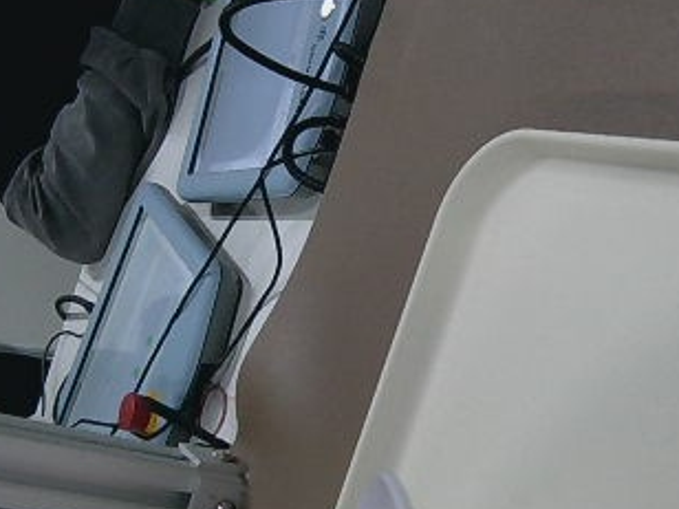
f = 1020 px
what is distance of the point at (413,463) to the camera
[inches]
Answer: 13.5
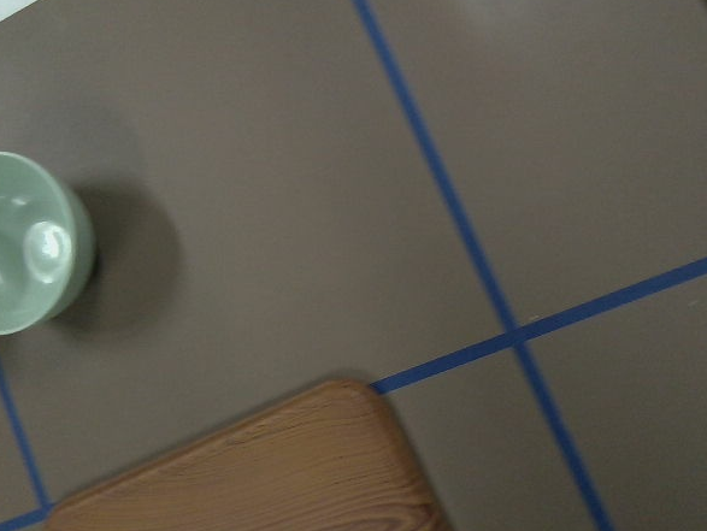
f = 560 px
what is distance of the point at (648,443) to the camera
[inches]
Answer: 13.9
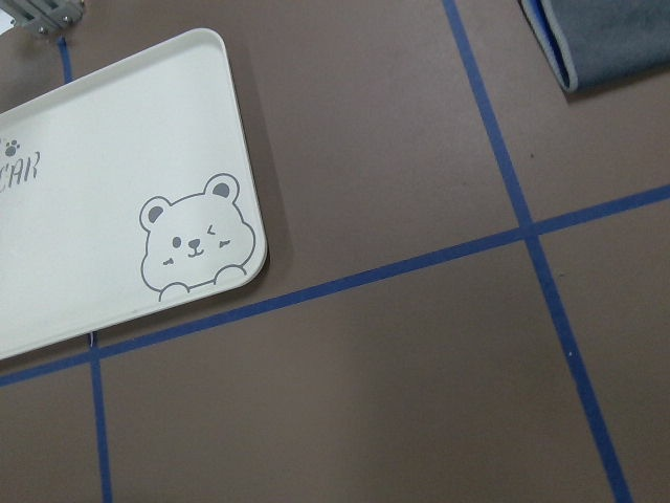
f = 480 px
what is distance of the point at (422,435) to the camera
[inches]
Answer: 13.9
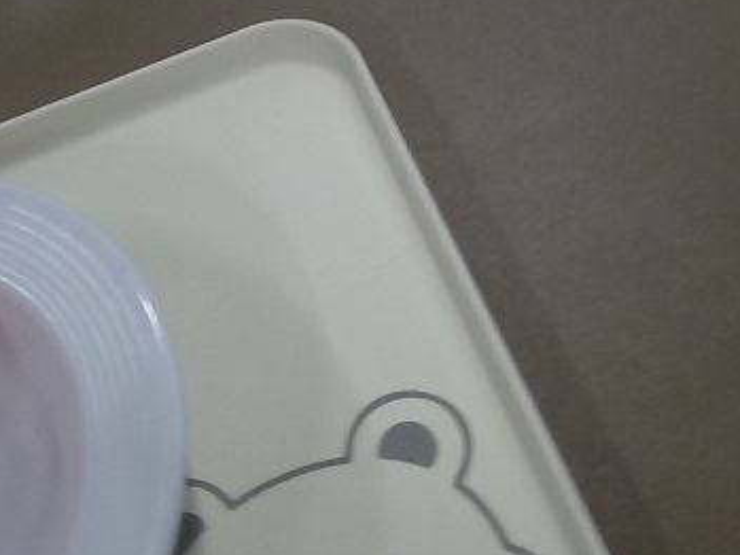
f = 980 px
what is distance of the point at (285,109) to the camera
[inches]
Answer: 13.9
